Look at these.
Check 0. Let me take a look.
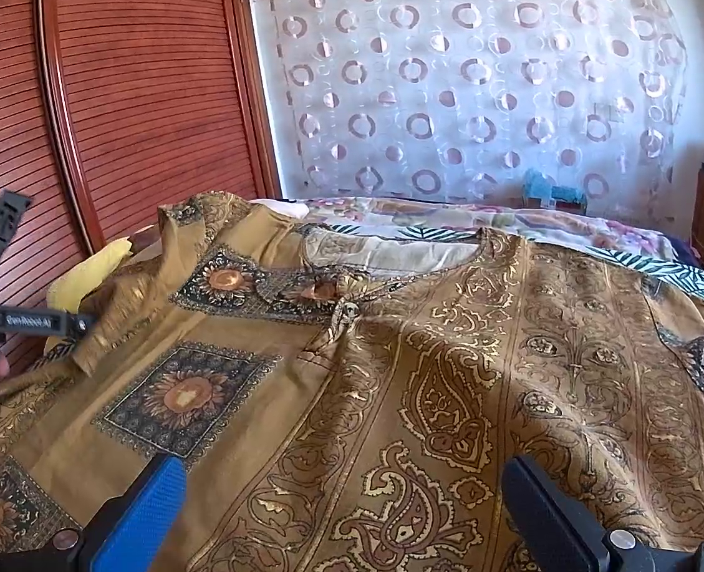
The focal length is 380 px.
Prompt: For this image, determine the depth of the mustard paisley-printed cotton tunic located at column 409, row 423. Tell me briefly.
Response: Roughly 182 mm.

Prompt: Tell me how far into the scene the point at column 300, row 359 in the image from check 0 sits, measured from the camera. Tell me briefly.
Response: It's 234 mm away.

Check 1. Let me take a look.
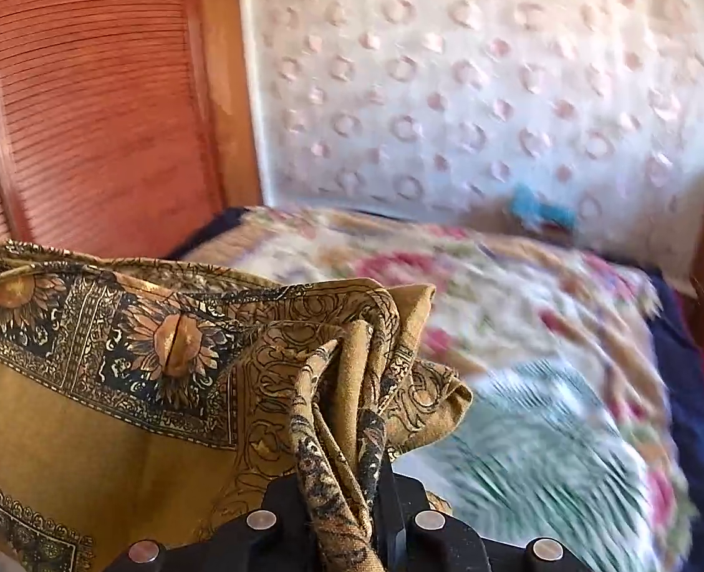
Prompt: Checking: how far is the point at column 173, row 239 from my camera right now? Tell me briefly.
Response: Estimated at 1113 mm.

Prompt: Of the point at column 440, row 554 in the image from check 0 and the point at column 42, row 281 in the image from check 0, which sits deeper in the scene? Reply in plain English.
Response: the point at column 42, row 281 in the image from check 0

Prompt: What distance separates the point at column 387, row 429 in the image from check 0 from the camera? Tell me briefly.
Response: Maybe 180 mm.

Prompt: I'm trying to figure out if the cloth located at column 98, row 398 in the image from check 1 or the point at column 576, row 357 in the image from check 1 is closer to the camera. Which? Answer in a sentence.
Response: It's the cloth located at column 98, row 398 in the image from check 1.

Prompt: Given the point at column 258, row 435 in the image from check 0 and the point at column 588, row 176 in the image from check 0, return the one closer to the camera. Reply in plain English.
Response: the point at column 258, row 435 in the image from check 0

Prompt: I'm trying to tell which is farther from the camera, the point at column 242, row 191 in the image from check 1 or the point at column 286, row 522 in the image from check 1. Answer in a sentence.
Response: The point at column 242, row 191 in the image from check 1 is further away.

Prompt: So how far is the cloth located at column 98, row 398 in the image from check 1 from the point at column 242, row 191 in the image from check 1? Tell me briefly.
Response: Just about 2219 mm.

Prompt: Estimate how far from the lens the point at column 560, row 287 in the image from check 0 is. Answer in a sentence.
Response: The camera is 281 mm from the point at column 560, row 287 in the image from check 0.

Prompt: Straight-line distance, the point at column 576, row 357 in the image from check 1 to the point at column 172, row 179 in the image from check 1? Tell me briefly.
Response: approx 1172 mm

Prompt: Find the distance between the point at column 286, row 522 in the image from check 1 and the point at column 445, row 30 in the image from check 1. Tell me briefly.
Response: Straight line: 1925 mm.

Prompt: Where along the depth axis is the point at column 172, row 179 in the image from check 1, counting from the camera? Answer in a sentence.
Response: The point at column 172, row 179 in the image from check 1 sits about 1065 mm away.

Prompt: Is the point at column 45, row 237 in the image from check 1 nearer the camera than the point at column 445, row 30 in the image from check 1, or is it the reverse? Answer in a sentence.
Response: Pretty sure it's the point at column 45, row 237 in the image from check 1.

